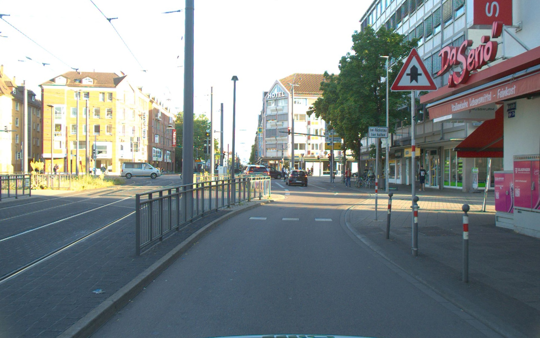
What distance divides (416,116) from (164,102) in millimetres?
21323

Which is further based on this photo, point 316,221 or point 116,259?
point 316,221

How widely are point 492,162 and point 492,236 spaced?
7916mm

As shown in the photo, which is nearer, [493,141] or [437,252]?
[437,252]

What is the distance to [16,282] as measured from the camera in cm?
576

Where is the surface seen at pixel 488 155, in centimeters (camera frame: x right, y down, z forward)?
(735, -35, 1560)

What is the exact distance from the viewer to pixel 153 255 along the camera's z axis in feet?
24.6

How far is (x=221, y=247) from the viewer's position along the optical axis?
9.11 metres

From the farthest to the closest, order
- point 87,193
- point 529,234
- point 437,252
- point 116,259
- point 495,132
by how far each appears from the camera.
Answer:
point 87,193
point 495,132
point 529,234
point 437,252
point 116,259

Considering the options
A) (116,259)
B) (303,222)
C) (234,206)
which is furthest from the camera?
(234,206)

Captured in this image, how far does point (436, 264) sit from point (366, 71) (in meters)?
29.3

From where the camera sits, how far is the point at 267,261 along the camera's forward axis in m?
7.65

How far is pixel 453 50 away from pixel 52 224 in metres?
10.9

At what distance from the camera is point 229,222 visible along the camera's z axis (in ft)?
42.4

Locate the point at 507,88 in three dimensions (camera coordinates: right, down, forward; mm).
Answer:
(3836, -1215, 7473)

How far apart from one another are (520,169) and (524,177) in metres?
0.21

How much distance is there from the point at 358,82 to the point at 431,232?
22136 mm

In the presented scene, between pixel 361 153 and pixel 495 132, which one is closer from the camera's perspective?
pixel 495 132

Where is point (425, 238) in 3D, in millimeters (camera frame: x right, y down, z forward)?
(3282, 1496, 9898)

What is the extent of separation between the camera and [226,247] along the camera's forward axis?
29.4ft

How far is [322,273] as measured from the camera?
22.4 feet

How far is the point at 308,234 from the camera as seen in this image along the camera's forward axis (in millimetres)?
10829

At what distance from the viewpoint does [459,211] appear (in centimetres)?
1668
